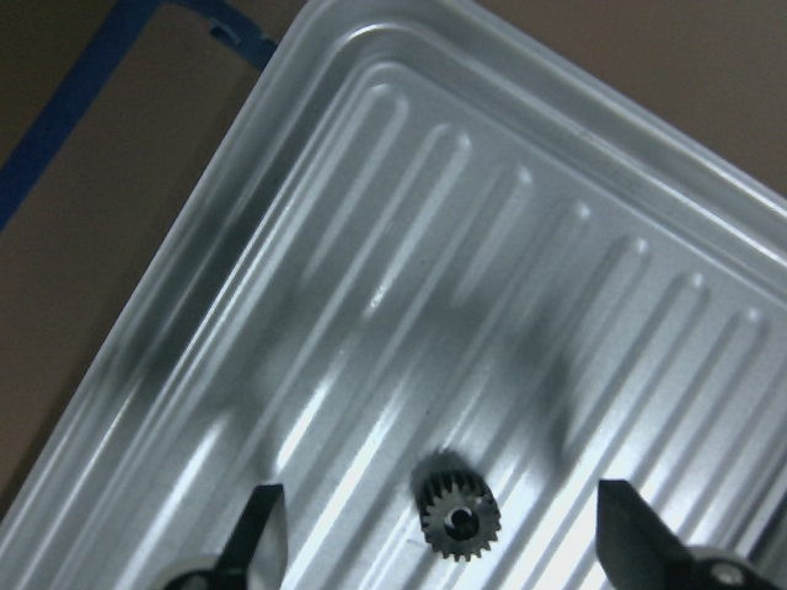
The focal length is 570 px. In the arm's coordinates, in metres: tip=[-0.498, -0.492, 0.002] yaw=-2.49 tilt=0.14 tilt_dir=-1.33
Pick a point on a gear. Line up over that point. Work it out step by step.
Gear: at (460, 515)
Where the gripper would land: (438, 500)
Offset right in the picture ≈ 0.007 m
Offset up in the picture ≈ -0.005 m
Picture right, in the arm's axes = (cos(yaw), sin(yaw)) = (cos(-2.49), sin(-2.49)) = (-0.795, -0.606)
Picture up, in the arm's axes = (-sin(yaw), cos(yaw)) = (0.606, -0.795)
Move = offset right × picture right + offset up × picture up = 0.007 × (-0.795, -0.606) + (-0.005) × (0.606, -0.795) = (-0.009, 0.000) m
Target = tip + move = (-0.498, -0.492) + (-0.009, 0.000) = (-0.507, -0.492) m
Distance to move = √((-0.009)² + 0.000²) = 0.009 m
Already lined up (within 0.02 m)? 0.009 < 0.02, so yes
